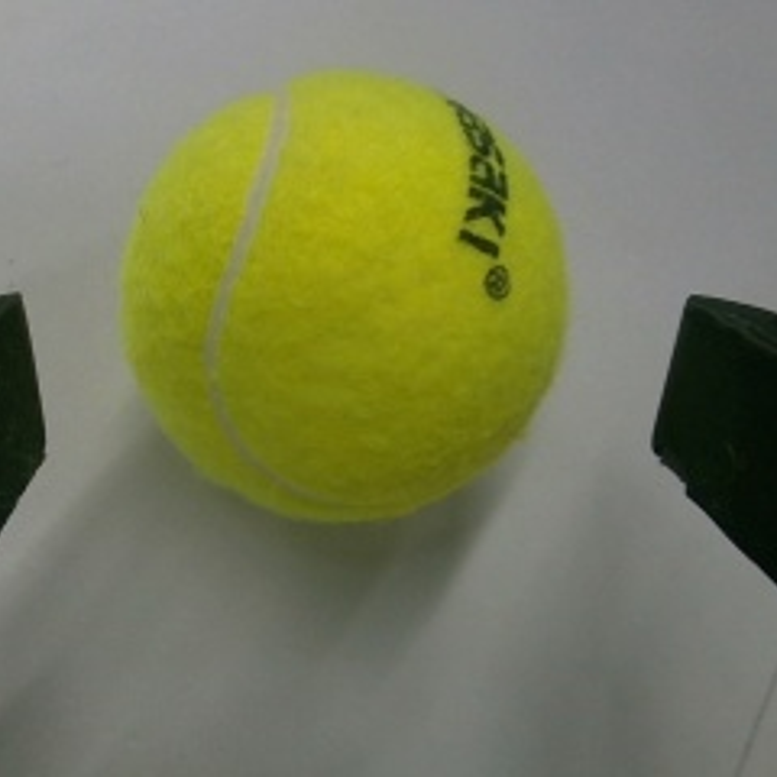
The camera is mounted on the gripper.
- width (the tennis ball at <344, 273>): 2.2 in.
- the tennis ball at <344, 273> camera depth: 3.0 in.
